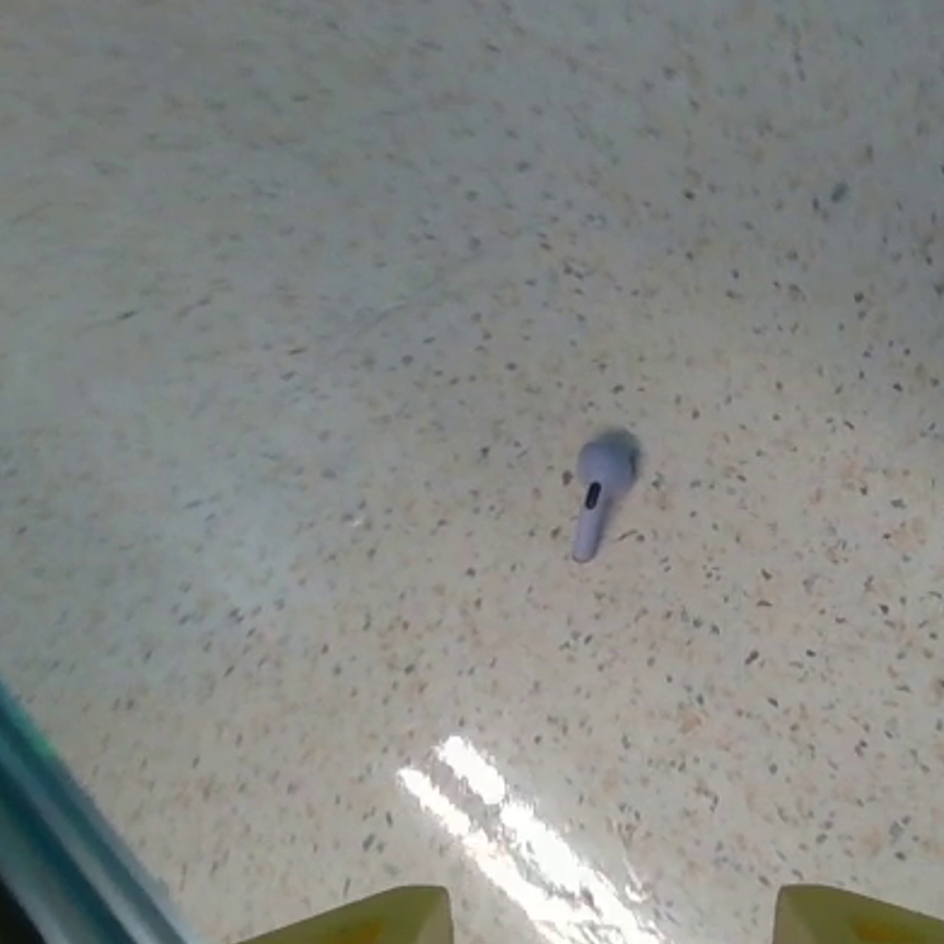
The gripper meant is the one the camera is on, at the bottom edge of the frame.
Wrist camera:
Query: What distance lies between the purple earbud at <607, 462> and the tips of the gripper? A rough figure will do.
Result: 18 cm
